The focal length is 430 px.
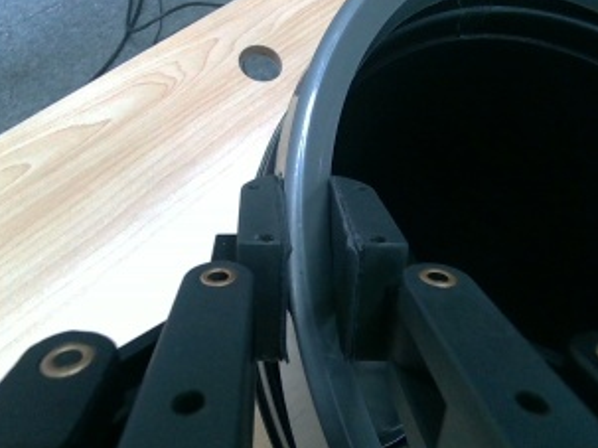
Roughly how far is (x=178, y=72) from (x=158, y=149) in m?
0.095

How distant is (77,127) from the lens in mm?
404

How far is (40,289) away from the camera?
0.349m

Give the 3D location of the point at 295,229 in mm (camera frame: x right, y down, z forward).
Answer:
(-1, 1, 96)

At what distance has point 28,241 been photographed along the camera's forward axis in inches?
14.14

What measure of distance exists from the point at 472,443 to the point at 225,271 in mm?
45

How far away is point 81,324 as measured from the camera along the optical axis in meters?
0.347

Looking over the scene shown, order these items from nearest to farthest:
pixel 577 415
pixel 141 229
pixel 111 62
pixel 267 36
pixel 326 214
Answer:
pixel 577 415
pixel 326 214
pixel 141 229
pixel 267 36
pixel 111 62

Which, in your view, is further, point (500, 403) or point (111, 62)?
point (111, 62)

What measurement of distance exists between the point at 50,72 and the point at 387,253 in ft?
4.201

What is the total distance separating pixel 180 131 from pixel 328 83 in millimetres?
345

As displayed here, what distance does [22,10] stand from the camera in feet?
3.709

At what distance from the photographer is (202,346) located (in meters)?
0.059

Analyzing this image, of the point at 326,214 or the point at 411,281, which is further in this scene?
the point at 326,214

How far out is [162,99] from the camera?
43.7cm

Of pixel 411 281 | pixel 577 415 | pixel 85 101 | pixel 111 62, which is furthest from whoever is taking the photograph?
pixel 111 62

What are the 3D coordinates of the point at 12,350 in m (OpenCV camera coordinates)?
(-0.229, 0.101, 0.329)

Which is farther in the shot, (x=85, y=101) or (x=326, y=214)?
(x=85, y=101)

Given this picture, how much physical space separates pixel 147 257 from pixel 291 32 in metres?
0.312

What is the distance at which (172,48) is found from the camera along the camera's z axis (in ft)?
1.509

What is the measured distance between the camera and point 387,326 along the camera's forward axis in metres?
0.085

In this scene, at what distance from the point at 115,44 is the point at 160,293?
41.25 inches

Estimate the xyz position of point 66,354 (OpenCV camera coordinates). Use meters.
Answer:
(-0.033, 0.019, 0.059)
